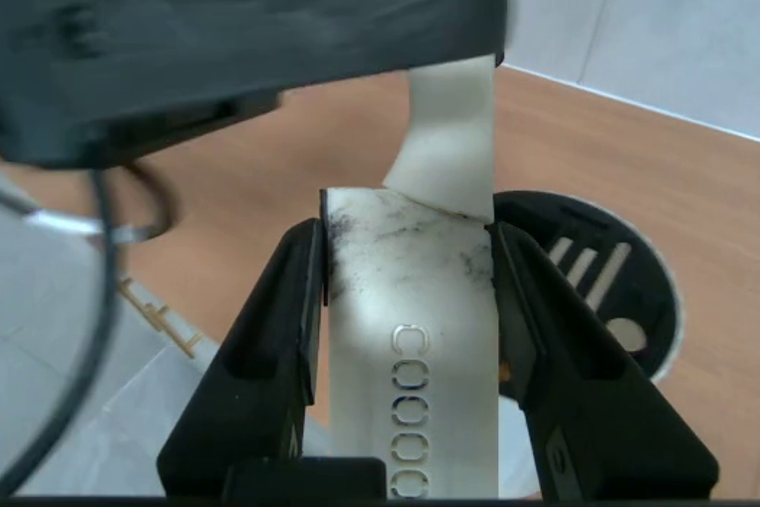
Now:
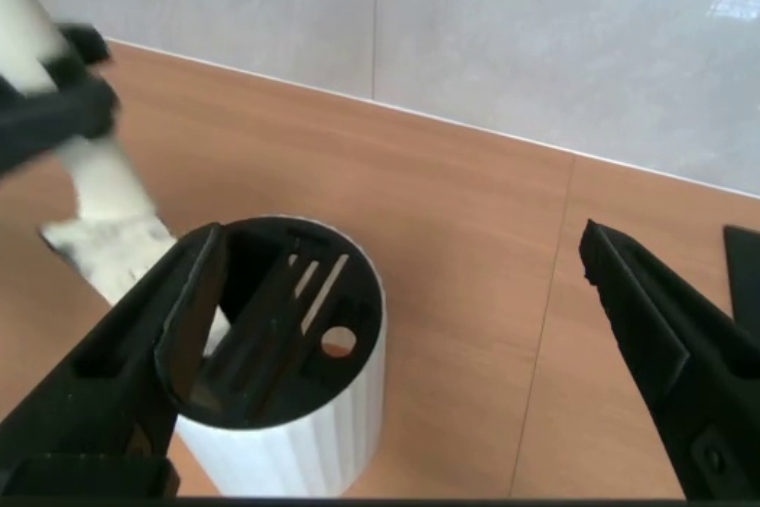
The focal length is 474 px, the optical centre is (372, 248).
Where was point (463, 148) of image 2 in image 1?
[685, 144]
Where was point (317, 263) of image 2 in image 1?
[593, 251]
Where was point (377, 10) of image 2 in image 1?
out of view
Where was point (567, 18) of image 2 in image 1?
out of view
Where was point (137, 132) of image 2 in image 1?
[337, 101]
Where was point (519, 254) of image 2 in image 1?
[753, 272]
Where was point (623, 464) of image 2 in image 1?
out of view
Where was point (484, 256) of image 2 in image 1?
[709, 268]
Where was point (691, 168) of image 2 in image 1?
out of view
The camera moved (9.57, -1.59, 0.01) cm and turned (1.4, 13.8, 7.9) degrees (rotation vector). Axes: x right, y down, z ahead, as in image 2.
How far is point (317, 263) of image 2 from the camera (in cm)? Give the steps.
Same point in image 1: (593, 251)
Lens distortion: small
Without the rotation = (593, 251) rotated by (-1.4, -13.8, -7.9) degrees = (465, 241)
Parallax in x = 465 − 317 = 148 px
Pixels from centre = 465 − 372 = 93 px
Depth = (focal length × move right − pixels from centre × move ahead) ÷ parallax = (474 × 9.57 − 93 × 0.01) ÷ 148 = (4536.18 − 0.93) ÷ 148 = 4535.25 ÷ 148 = 30.6 cm
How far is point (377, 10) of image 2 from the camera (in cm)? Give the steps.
Same point in image 1: out of view, so can't triangulate
Estimated depth ≈ 62.3 cm
